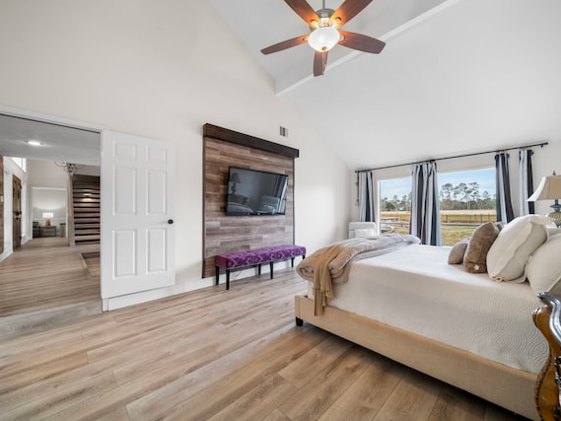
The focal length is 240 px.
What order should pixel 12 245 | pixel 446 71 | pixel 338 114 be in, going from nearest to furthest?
pixel 446 71
pixel 338 114
pixel 12 245

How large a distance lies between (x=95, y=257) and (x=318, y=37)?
5.62 metres

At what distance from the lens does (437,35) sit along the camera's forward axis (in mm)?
2909

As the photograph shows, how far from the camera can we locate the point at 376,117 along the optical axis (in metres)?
4.40

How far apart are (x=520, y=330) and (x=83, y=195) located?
880 cm

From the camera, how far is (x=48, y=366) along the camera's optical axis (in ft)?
5.80

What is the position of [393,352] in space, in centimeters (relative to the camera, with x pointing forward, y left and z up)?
(160, -78, -97)

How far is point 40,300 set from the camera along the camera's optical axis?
2.72m

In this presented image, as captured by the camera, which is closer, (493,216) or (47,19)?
(47,19)

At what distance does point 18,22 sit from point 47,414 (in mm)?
3212

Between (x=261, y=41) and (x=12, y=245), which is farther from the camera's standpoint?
(x=12, y=245)

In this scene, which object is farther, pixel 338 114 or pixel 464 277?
pixel 338 114

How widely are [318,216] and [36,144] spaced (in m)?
4.99

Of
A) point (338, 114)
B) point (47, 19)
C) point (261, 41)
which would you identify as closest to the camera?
point (47, 19)

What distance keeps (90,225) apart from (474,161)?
30.5ft

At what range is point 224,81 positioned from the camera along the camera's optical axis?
376 cm

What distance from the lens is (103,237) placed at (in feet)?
8.79

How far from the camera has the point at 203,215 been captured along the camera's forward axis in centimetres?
352

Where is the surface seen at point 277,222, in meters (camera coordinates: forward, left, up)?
(4.44, 0.04, -0.22)

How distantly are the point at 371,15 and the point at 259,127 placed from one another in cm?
218

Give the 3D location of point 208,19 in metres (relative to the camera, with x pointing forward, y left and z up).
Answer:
(3.61, 1.06, 2.84)

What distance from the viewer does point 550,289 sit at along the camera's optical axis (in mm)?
1041

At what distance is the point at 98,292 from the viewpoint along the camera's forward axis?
3.00 m
